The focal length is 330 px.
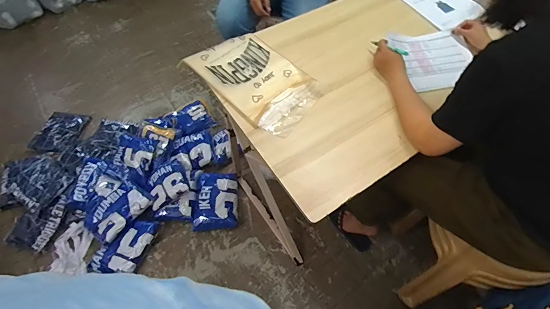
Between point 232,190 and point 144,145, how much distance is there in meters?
0.441

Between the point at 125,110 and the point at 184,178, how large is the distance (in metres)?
0.616

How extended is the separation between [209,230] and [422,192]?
857mm

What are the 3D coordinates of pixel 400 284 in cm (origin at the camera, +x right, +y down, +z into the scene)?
(49.8, 51.6, 128.8)

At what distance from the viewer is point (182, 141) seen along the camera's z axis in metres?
1.526

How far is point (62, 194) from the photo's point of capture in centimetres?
135.9

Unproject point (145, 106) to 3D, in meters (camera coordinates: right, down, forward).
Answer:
(-0.697, -0.259, 1.747)

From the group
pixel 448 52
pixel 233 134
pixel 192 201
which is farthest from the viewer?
pixel 192 201

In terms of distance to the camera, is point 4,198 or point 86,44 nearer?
point 4,198

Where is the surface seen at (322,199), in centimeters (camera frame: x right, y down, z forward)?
(11.3, 10.6, 77.0)

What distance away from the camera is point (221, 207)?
135.9 centimetres

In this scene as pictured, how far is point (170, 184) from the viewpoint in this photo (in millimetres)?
1357

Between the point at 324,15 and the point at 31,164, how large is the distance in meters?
1.411

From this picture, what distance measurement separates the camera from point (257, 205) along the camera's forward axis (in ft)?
4.741

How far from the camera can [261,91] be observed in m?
0.899

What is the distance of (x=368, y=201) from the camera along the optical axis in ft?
3.683

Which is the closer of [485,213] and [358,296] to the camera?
[485,213]

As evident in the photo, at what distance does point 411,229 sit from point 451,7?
84.3 centimetres

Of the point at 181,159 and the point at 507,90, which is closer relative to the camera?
the point at 507,90

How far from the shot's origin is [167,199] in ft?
4.415

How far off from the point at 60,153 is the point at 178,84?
68.4cm

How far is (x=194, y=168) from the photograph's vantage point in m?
1.471

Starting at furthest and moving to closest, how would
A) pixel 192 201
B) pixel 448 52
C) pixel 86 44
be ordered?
pixel 86 44
pixel 192 201
pixel 448 52
